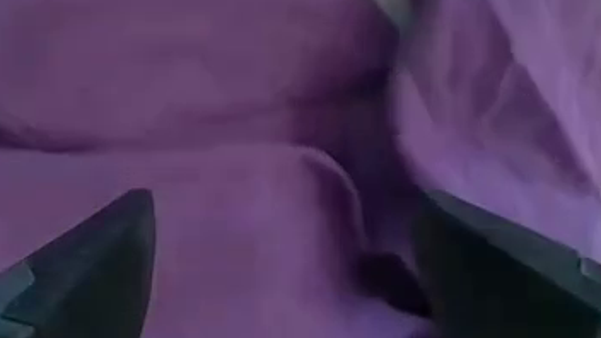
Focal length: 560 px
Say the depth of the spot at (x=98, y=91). roughly 0.16 m
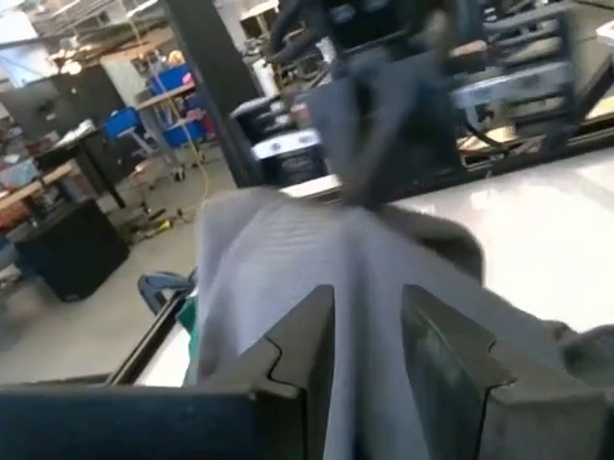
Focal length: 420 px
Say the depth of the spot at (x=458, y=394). roughly 0.07 m
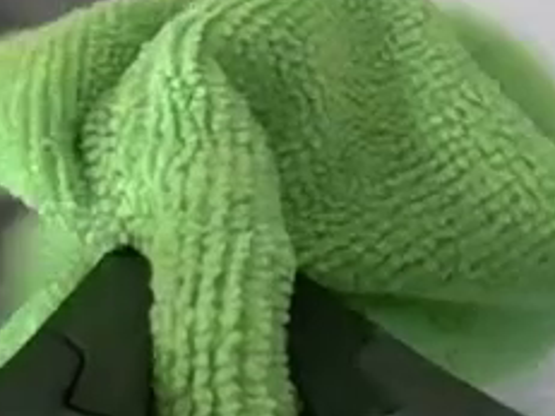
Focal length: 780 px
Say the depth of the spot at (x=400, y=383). roughly 0.07 m
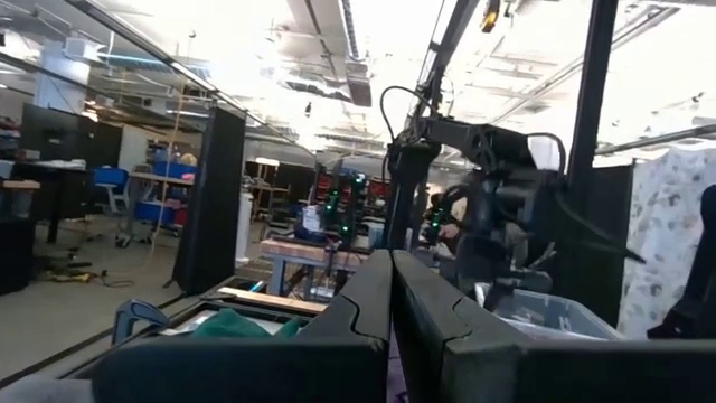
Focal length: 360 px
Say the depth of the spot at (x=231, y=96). roughly 5.64 m
